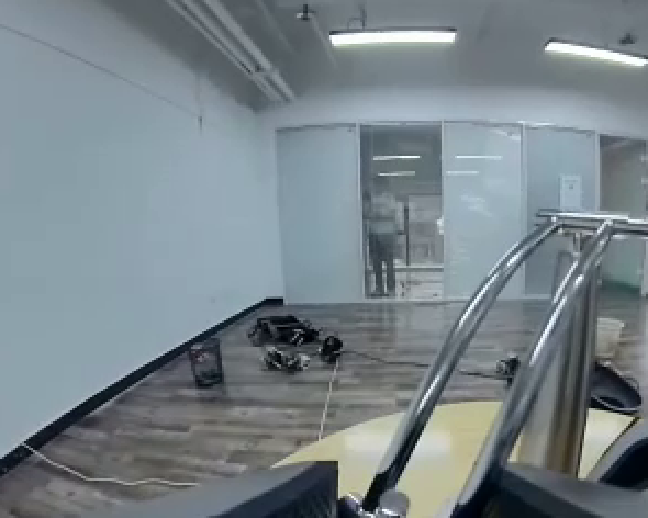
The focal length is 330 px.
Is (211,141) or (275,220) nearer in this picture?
(211,141)

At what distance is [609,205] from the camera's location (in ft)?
12.954

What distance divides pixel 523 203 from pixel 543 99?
1479 mm

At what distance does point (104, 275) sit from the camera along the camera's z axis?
2111 millimetres

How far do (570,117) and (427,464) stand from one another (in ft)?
16.511

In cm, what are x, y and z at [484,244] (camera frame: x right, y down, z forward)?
(205.1, -22.0, 395.8)

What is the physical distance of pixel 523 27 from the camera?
3310 millimetres

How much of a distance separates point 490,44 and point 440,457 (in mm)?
5048

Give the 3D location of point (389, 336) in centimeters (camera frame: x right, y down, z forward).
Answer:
(57.2, 69.3, 284.5)

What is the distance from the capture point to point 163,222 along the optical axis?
2.716 m

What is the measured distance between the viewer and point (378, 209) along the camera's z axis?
4.264m

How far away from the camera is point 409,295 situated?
424.4 centimetres

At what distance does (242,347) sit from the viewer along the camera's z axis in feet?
9.447

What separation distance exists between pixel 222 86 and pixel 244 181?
42.99 inches

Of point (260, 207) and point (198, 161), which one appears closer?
point (198, 161)

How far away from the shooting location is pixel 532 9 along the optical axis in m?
2.952

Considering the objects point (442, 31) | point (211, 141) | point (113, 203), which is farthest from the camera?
point (211, 141)

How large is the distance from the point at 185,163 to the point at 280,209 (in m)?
1.666

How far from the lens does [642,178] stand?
3.417 m

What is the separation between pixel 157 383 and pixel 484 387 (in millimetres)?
2216

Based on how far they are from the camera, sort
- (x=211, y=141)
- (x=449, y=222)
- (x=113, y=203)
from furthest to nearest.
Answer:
(x=449, y=222) > (x=211, y=141) > (x=113, y=203)

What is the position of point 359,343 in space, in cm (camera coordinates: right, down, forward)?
(28.7, 72.4, 277.3)
